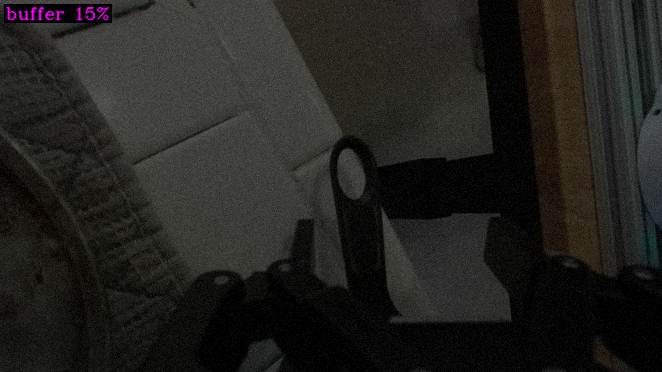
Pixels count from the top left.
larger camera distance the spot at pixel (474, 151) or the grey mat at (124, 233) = spot at pixel (474, 151)
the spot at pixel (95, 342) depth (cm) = 14.3
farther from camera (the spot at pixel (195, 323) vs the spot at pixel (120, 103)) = spot at pixel (120, 103)
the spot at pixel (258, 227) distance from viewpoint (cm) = 18.3
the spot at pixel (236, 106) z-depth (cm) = 18.2
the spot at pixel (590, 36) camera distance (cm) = 41.3
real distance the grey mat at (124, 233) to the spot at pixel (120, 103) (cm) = 5.6
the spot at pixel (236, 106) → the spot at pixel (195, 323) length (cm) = 11.6
